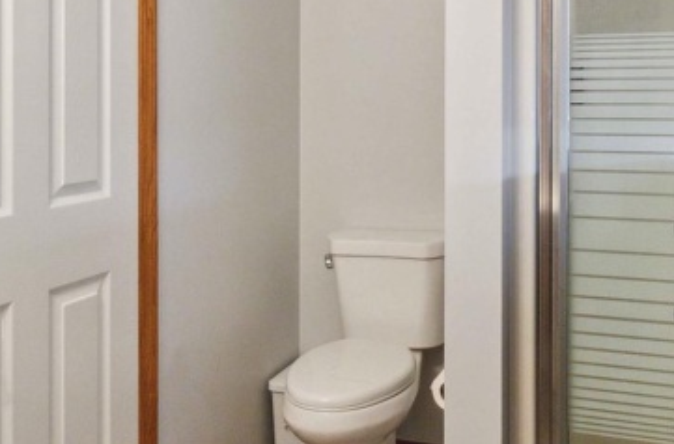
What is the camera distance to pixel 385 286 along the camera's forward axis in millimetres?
2417

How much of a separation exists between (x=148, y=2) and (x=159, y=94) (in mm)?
239

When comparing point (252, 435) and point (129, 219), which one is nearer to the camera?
point (129, 219)

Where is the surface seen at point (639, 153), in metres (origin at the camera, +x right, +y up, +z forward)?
(0.71, 0.16, 1.66)

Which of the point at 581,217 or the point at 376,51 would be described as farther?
the point at 376,51

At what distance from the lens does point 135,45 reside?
5.86 feet

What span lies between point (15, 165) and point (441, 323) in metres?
1.41

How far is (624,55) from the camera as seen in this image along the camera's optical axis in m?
1.63

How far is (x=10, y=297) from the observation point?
1527 millimetres

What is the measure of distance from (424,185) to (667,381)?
105 centimetres

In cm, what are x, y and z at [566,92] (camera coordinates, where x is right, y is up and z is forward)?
(54, 31, 166)

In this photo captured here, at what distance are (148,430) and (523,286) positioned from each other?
100 centimetres

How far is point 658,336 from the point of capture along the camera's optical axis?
5.68ft

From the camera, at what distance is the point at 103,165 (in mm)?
1736

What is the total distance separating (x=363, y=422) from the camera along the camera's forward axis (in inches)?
79.7

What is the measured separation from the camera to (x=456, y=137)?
5.16 feet

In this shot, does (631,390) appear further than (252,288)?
No

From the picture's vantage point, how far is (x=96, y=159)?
1.71 meters

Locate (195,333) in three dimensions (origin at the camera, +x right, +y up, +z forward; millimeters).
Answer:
(-395, -298, 2146)

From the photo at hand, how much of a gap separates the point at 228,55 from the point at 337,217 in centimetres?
76

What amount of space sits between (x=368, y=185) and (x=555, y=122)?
1023 mm
